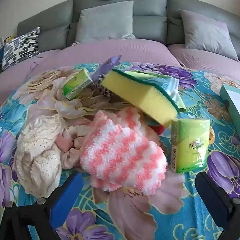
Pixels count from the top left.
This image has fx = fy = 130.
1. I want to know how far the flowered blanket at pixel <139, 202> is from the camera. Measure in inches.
4.9
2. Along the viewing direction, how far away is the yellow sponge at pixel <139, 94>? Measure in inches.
5.1
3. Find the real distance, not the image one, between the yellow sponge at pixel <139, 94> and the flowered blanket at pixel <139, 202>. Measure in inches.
4.5
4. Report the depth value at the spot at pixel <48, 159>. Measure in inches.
5.1
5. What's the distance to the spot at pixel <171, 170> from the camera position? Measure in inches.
5.9
